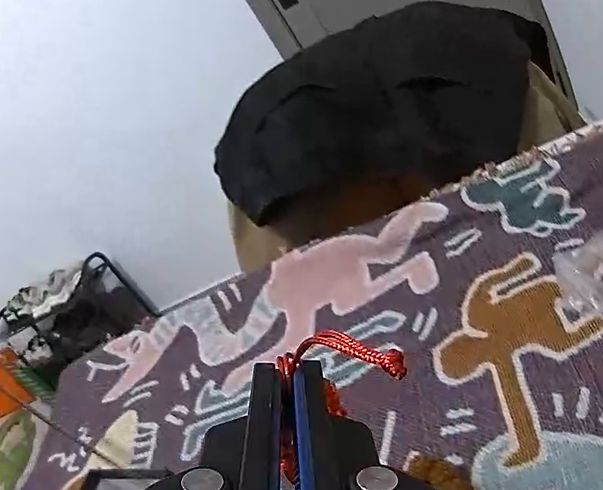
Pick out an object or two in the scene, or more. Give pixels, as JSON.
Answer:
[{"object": "red braided cord", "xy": [345, 349]}]

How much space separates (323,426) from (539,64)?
0.731 meters

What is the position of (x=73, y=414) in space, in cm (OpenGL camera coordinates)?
(-29.8, -22.3, -61.3)

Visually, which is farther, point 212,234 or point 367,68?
point 212,234

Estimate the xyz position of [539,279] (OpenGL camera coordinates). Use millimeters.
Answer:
(196, -28, -398)

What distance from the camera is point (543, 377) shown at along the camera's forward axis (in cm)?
33.0

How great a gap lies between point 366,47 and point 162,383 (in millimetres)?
527

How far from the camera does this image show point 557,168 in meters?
0.477

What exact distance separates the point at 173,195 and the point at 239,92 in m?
0.477

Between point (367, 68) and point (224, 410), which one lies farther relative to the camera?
point (367, 68)

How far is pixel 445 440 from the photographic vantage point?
0.336 m

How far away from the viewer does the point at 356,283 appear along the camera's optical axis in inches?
21.13

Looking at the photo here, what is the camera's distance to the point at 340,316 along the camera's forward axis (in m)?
0.509

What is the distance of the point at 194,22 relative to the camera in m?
1.602

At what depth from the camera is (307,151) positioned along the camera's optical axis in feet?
2.320

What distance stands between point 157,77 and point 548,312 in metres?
1.623

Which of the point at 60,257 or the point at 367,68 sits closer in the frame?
the point at 367,68

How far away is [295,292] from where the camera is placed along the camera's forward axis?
1.847 feet
